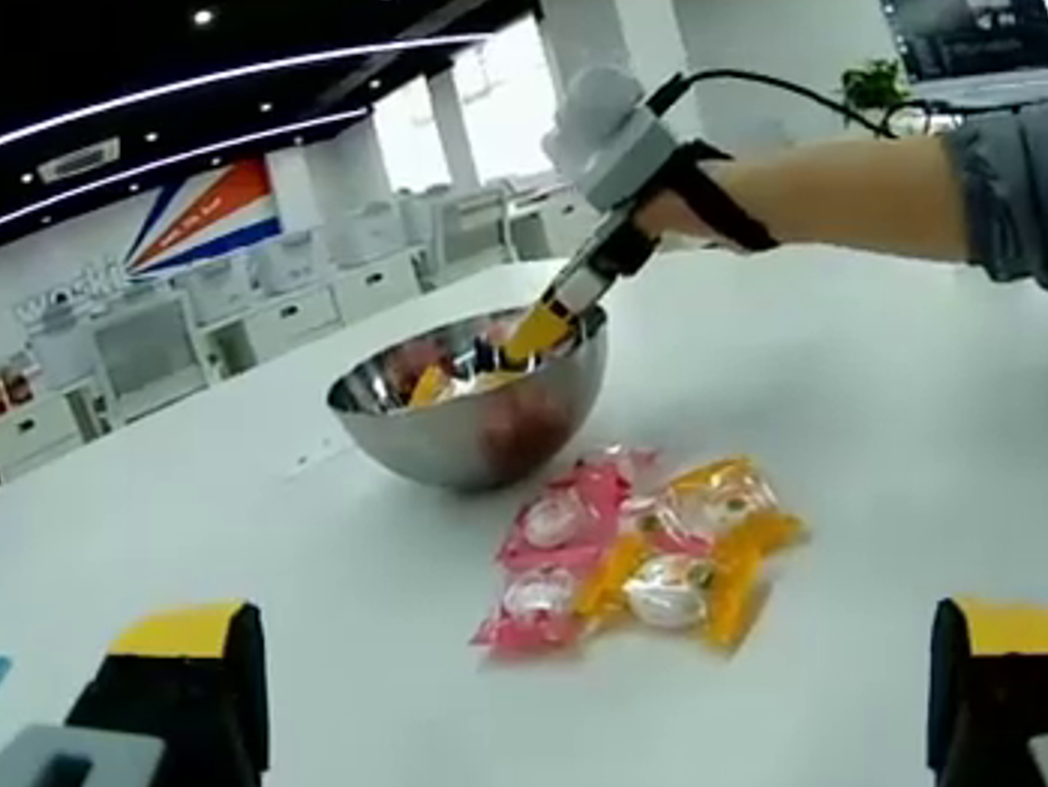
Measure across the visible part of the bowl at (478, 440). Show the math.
True span ≈ 15.8 cm
Opposite edges: (360, 443), (605, 361)
Span in the image = √((605 − 360)² + (443 − 361)²) = 258 px
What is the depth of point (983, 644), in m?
0.079
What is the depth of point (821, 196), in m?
0.347
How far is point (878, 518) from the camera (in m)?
0.281
